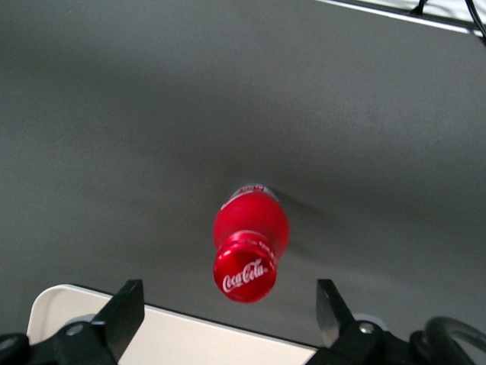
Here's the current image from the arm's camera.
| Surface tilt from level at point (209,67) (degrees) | 0 |
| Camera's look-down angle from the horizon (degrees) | 86 |
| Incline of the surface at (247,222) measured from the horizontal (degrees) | 75 |
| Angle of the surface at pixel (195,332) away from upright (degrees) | 89 |
